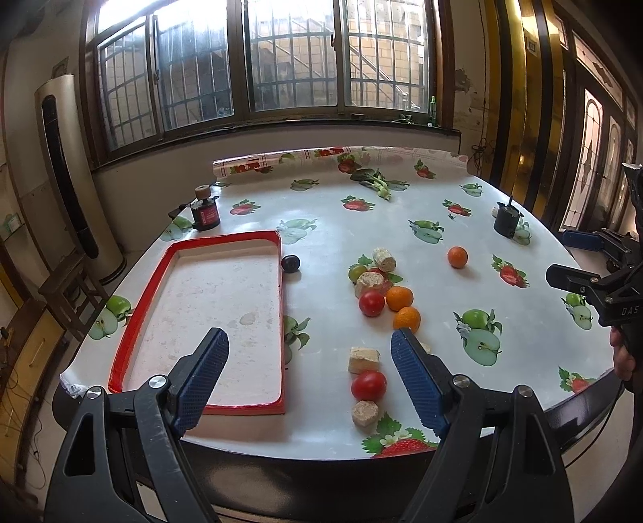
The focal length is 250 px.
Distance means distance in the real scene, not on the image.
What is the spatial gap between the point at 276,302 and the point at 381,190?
410 millimetres

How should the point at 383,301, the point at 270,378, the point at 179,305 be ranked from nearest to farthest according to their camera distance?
the point at 270,378
the point at 383,301
the point at 179,305

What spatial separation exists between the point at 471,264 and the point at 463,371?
219 mm

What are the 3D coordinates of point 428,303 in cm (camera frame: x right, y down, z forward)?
(16.4, 5.4, 31.0)

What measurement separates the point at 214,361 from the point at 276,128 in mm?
1495

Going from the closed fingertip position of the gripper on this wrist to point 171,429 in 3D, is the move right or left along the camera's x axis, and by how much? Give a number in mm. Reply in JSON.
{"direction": "left", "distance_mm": 41}

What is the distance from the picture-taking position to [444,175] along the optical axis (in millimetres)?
726

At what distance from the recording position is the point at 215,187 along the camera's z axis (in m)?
0.693

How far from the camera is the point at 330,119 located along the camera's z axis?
1.268 m

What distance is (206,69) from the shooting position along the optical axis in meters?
1.215

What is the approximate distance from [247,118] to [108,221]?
1.513m

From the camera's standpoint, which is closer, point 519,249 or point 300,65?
point 519,249

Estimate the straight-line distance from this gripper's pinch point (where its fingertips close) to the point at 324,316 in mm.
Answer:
179

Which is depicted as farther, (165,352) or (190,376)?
(165,352)

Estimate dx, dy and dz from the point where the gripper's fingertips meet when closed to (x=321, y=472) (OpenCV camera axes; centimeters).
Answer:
(1.0, 13.0, 1.4)

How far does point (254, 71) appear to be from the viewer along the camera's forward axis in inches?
49.05

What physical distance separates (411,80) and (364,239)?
155.8 centimetres

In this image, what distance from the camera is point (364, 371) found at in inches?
8.95

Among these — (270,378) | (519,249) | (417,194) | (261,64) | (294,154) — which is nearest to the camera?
(270,378)

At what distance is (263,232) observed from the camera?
419 millimetres

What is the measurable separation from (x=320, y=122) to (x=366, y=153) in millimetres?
745

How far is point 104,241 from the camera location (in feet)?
4.856

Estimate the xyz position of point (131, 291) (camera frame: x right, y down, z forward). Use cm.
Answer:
(-29.8, 4.7, 33.6)

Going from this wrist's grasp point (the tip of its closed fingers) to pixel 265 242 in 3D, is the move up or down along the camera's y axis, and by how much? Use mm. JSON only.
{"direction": "up", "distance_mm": 72}

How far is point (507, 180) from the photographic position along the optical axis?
1118mm

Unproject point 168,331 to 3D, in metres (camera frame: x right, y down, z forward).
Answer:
(-0.188, 0.090, 0.285)

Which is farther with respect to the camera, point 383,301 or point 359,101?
point 359,101
